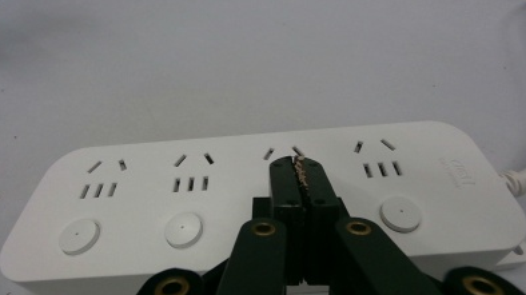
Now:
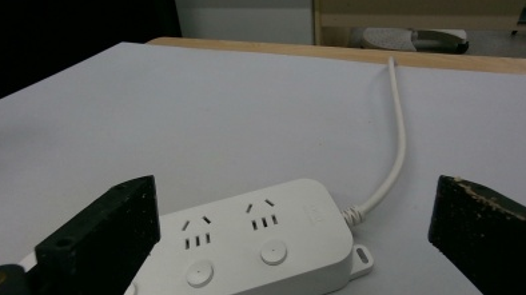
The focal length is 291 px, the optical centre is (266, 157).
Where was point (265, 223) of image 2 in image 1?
[383, 171]
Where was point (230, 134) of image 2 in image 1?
[312, 55]
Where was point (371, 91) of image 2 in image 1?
[507, 29]
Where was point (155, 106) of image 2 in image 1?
[219, 11]
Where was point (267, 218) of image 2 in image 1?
[386, 164]
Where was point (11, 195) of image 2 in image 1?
[54, 86]
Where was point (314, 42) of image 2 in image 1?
out of view
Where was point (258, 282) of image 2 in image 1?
hidden
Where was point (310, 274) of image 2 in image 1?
[456, 256]
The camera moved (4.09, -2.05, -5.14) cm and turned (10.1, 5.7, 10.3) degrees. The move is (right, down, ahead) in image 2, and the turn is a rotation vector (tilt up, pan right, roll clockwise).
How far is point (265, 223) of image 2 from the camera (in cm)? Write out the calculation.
In image 1: (383, 171)
Lens distortion: small
Corrected for the turn = (383, 171) rotated by (-10.1, -5.7, -10.3) degrees = (358, 203)
Disparity in x = 358 - 265 = 93 px
Pixels from centre = 358 - 266 = 92 px
Depth = (focal length × move right - pixels from centre × move ahead) / disparity = (291 × 4.09 - 92 × (-5.14)) / 93 = (1190.19 - (-472.88)) / 93 = 1663.07 / 93 = 17.9 cm
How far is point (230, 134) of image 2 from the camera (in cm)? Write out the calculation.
In image 1: (312, 55)
Lens distortion: small
Corrected for the turn = (312, 55) rotated by (-10.1, -5.7, -10.3) degrees = (268, 107)
Disparity in x = 268 - 230 = 38 px
Pixels from centre = 268 - 266 = 2 px
Depth = (focal length × move right - pixels from centre × move ahead) / disparity = (291 × 4.09 - 2 × (-5.14)) / 38 = (1190.19 - (-10.28)) / 38 = 1200.47 / 38 = 31.6 cm
